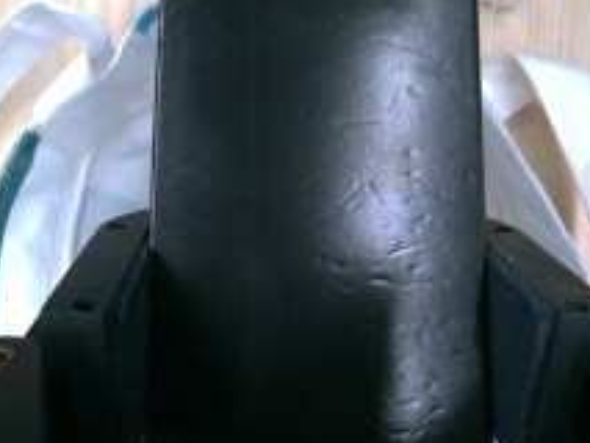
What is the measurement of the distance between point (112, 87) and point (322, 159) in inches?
5.14

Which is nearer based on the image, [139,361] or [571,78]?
[139,361]

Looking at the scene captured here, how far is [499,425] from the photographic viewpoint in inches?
3.36

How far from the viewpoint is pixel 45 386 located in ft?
0.219

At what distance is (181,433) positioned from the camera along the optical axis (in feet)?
0.272

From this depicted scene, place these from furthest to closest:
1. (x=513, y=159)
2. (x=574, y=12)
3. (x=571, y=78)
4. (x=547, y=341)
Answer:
(x=574, y=12), (x=571, y=78), (x=513, y=159), (x=547, y=341)

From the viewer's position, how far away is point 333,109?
0.089 metres

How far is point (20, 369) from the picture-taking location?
6.7 centimetres

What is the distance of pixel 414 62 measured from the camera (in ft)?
0.298

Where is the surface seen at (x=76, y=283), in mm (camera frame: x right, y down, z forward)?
(-29, 8, 77)

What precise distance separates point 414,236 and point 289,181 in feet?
0.064

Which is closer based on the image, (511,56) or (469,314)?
(469,314)

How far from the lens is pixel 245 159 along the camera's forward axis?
0.287ft

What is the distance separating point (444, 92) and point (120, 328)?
0.057 m

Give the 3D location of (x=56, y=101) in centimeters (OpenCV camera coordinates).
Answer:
(-7.4, -3.7, 18.4)

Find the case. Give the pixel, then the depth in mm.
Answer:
[317,203], 87 mm

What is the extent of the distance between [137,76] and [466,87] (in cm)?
14.1

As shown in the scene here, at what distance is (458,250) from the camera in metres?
0.088
